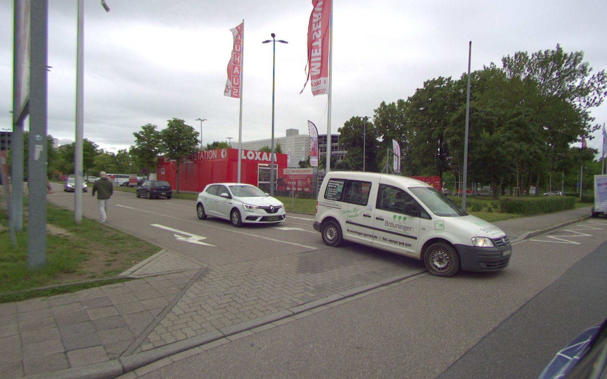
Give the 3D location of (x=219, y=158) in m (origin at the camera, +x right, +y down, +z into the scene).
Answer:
(-6.68, -2.40, 26.60)

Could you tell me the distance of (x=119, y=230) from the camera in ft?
31.6

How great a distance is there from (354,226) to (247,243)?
272 cm

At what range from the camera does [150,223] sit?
12.3 m

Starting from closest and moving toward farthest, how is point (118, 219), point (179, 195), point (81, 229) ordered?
1. point (81, 229)
2. point (118, 219)
3. point (179, 195)

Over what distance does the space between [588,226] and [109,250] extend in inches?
719

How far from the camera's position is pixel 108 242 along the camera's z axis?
24.9 feet

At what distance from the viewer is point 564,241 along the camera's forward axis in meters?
10.5

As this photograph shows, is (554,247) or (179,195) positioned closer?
(554,247)

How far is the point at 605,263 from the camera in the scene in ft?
23.8

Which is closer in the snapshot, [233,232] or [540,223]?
[233,232]

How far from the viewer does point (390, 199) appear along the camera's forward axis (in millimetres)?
8700

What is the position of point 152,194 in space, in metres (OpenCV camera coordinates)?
(-11.25, 0.36, 24.98)

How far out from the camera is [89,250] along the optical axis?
6550 millimetres

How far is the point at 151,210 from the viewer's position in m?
17.4

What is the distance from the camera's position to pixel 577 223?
664 inches

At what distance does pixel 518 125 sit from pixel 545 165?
41.6 feet

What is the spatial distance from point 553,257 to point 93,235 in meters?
11.1

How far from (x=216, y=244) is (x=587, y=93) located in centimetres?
4690

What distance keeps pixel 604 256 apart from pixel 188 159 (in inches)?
1136

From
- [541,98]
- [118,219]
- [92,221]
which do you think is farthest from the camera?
[541,98]

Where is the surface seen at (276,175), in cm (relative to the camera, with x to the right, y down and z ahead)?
(-231, -116, 2898)
